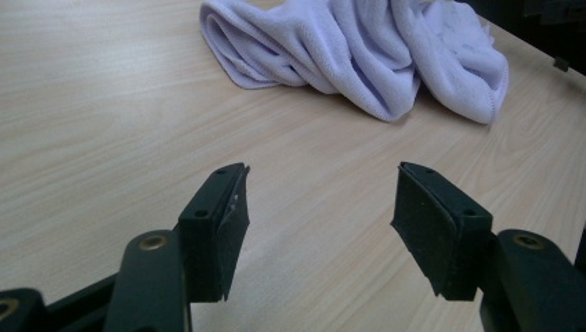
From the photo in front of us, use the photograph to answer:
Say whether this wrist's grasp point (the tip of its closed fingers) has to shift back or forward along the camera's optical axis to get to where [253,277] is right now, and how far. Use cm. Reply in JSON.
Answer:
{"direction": "forward", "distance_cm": 2.8}

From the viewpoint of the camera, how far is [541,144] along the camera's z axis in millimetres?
291

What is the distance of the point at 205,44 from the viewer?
24.3cm

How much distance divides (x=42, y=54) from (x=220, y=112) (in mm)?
116

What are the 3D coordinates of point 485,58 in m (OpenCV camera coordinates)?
(0.177, -0.097, 0.270)

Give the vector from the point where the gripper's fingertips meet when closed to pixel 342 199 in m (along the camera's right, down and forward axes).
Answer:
(0.020, 0.014, 0.070)

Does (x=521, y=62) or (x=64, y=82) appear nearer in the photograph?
(x=64, y=82)

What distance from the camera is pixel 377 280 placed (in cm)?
15.7

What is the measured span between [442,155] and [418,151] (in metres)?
0.023

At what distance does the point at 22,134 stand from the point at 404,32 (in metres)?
0.254

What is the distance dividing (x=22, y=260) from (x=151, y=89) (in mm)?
118

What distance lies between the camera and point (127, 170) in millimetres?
156

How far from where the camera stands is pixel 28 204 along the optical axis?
0.437 ft

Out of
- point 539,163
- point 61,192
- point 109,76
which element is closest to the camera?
point 61,192

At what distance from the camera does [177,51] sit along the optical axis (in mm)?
228

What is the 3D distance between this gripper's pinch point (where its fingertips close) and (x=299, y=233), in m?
0.058

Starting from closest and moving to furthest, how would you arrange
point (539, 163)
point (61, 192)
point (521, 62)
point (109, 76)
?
point (61, 192) → point (109, 76) → point (539, 163) → point (521, 62)

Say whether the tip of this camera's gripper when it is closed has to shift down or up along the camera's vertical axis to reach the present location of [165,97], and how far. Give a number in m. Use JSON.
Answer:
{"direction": "up", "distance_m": 0.051}

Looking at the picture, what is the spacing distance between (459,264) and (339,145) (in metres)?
0.146

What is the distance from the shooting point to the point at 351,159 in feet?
0.677

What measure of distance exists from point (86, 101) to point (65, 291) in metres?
0.110

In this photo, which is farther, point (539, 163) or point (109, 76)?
point (539, 163)

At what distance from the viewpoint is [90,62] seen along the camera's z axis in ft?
0.640

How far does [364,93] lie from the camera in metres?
0.232

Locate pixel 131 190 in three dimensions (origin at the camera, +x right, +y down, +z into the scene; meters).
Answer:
(-0.081, 0.013, 0.151)

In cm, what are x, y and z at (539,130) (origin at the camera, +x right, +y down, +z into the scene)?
(25.9, -3.6, 30.9)
